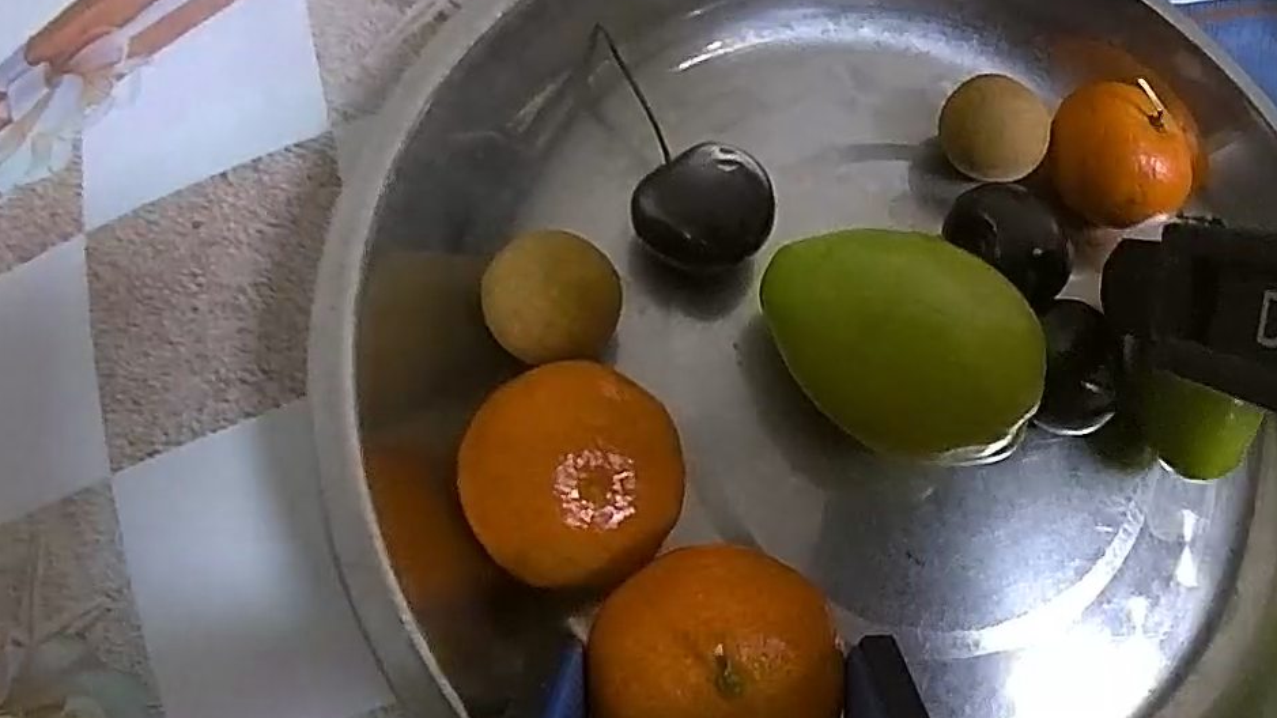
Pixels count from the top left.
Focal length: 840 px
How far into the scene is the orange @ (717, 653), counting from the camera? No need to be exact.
11 centimetres
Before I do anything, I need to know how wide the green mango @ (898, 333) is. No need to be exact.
5 centimetres
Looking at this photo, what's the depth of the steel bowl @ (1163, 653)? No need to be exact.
16 centimetres
